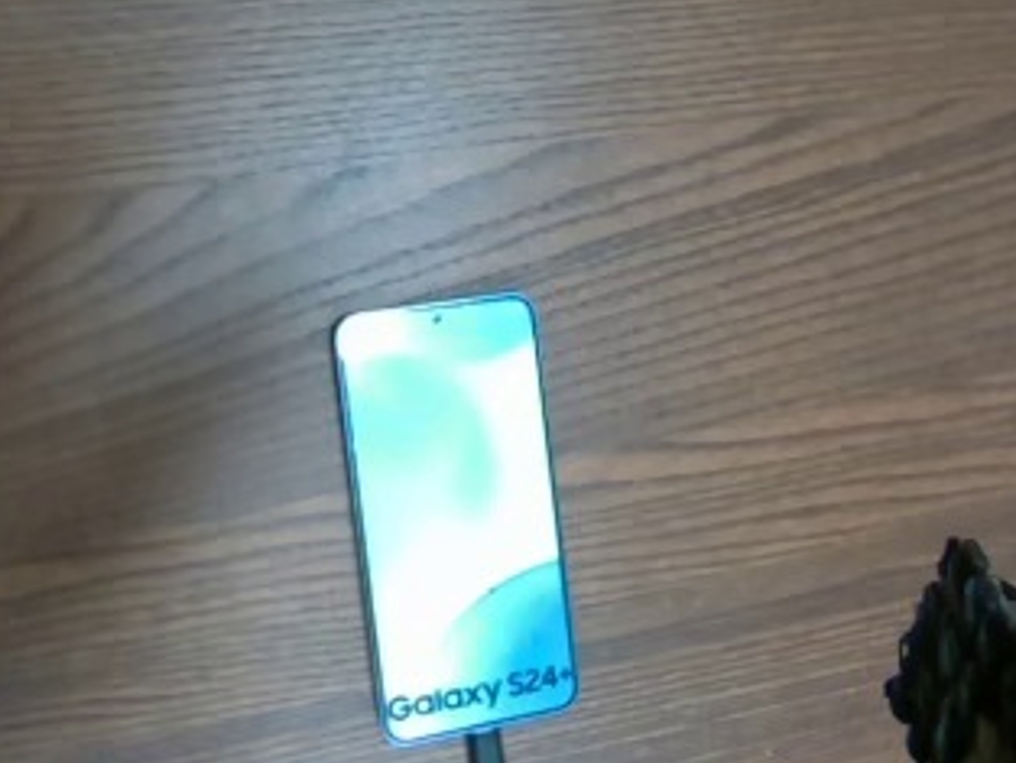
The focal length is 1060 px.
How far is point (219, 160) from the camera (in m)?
0.382
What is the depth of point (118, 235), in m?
0.374
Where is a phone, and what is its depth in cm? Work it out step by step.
Position in the image: (472, 644)
Endpoints: (432, 302), (481, 727)
Size in the image = √((481 - 432)² + (727 - 302)²) = 428 px
True size ≈ 15.9 cm
Distance from the camera = focal length · true size / size in the image = 1060 · 15.9 / 428 = 39.4 cm
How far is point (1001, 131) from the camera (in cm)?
45.2
